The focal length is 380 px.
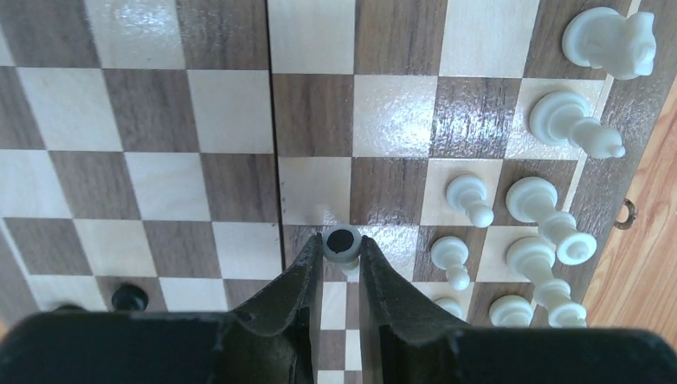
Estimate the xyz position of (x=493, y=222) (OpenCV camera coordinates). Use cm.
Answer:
(6.6, 1.3, 15.8)

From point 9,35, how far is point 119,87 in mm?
36

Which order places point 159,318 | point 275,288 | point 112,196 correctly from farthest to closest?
1. point 112,196
2. point 275,288
3. point 159,318

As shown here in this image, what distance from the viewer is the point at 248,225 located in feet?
0.522

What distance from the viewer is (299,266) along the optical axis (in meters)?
0.108

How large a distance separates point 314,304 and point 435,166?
0.261 feet

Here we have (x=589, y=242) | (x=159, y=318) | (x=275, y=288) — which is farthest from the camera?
(x=589, y=242)

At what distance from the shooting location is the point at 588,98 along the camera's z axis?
0.134 m

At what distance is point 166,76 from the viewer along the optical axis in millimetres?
132

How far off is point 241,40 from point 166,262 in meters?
0.103

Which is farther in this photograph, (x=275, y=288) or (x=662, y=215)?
(x=662, y=215)

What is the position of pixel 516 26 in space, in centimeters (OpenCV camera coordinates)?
(5.9, -5.5, 12.3)

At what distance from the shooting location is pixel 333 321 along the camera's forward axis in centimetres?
18.3

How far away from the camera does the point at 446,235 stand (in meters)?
0.161

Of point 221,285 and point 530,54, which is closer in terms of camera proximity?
point 530,54

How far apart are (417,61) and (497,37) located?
0.090 feet

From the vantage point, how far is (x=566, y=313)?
129 millimetres

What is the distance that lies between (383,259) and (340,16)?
8.0 cm

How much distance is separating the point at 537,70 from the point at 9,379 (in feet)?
0.492

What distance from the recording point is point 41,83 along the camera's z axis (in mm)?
134

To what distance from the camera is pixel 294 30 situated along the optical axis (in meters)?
0.125

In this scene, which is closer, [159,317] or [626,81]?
[159,317]

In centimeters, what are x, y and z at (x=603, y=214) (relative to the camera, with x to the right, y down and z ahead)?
(11.3, 1.0, 15.6)
